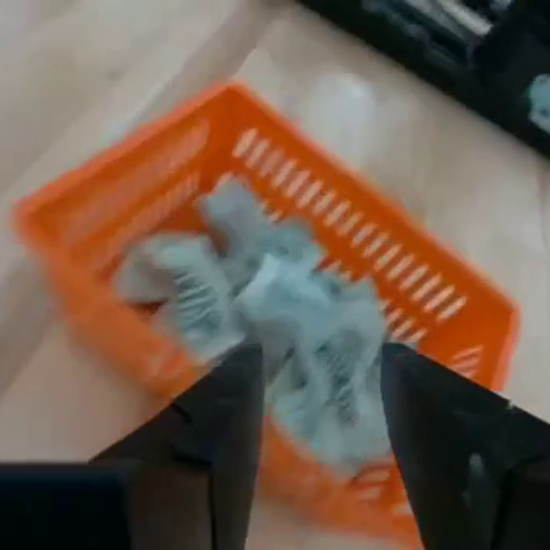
> If you want to line up with the orange basket @ (122, 199), is it a left or a right move?
(a) right
(b) left
b
> In the tool frame, what's the up-or-down component of the offset to the orange basket @ (122, 199) from the tool axis?
(a) down: 2.3 centimeters
(b) up: 2.3 centimeters
b
> Along the approach direction, how far must the gripper still advance to reach the orange basket @ (122, 199)?
(a) 14.9 centimeters
(b) 6.9 centimeters
b
